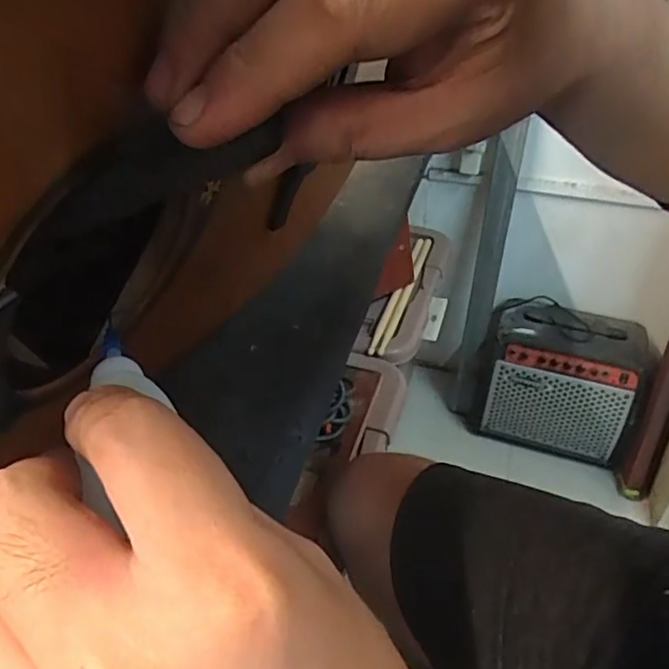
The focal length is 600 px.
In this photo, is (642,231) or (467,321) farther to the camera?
(467,321)

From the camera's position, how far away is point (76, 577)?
0.12 metres

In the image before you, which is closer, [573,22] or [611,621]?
[573,22]

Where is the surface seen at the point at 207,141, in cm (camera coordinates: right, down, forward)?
(-3.3, -5.0, 15.5)

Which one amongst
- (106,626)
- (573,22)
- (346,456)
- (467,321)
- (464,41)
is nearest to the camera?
(106,626)

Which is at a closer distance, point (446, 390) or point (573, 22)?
point (573, 22)

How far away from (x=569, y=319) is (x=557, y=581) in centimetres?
90.7

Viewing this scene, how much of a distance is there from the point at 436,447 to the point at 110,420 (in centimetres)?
127.3

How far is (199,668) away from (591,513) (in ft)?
1.69

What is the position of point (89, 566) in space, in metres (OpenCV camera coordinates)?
(-0.048, 0.045, 0.117)

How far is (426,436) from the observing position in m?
1.36

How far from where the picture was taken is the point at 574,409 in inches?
49.69

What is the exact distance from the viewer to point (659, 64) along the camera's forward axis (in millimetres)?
262

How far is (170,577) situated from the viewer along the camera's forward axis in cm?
11.3

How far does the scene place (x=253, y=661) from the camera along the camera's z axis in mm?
107

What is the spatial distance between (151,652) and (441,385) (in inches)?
55.39

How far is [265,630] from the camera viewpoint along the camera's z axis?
0.11 meters

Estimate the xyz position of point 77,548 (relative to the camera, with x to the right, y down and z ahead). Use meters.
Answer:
(-0.051, 0.043, 0.120)

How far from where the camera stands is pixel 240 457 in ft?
1.14

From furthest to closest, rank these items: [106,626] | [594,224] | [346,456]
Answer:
1. [594,224]
2. [346,456]
3. [106,626]

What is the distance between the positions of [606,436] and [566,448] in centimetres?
9.0

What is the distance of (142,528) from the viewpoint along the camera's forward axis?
0.12 m
